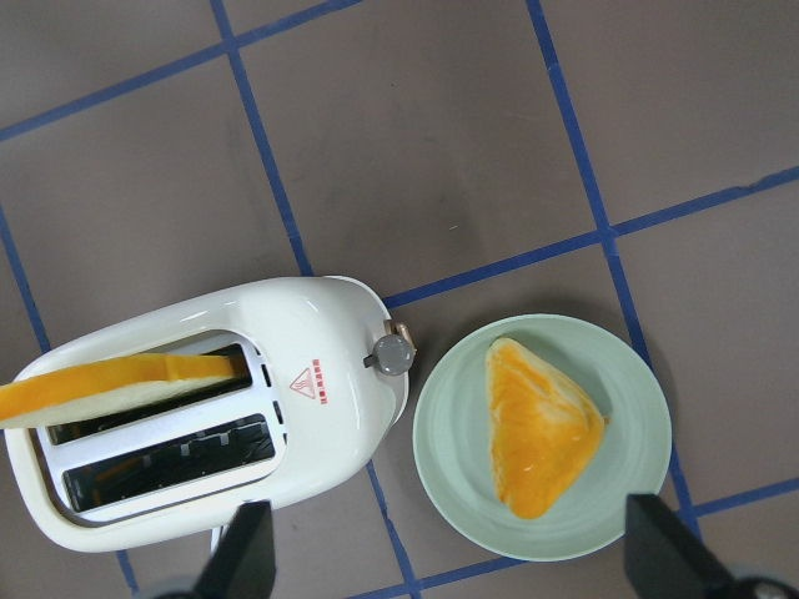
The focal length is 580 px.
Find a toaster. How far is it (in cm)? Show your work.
Position in the image: (162, 471)
Opposite edges: (13, 473), (412, 347)
Apparent size = sqrt((412 - 13)**2 + (473 - 347)**2) = 418 px
True size ~ 25.0 cm
Distance from the camera = focal length * true size / apparent size = 580 * 25.0 / 418 = 34.7 cm
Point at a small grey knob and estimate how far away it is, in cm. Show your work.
Position in the image: (392, 352)
Opposite edges: (374, 345), (408, 368)
Apparent size = sqrt((408 - 374)**2 + (368 - 345)**2) = 41 px
True size ~ 2.4 cm
Distance from the camera = focal length * true size / apparent size = 580 * 2.4 / 41 = 34.0 cm
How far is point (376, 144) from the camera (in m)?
0.471
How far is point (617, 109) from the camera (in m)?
0.453
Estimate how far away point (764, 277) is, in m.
0.455
